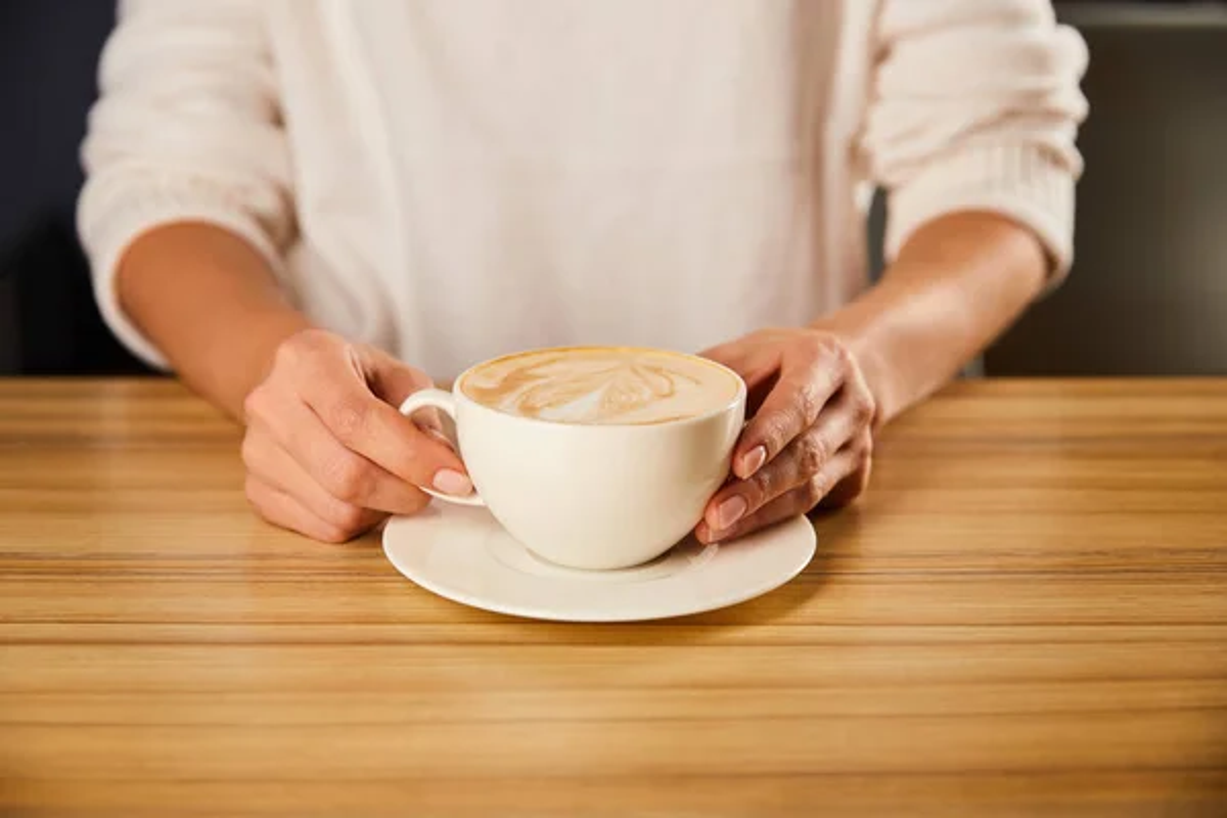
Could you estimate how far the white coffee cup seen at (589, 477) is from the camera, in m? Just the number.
0.772
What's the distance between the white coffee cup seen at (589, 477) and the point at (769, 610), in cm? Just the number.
8.5
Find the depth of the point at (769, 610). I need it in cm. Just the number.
79.5
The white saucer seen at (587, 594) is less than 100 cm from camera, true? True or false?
true
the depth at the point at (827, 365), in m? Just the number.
0.876
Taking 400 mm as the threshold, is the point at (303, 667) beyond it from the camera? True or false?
true
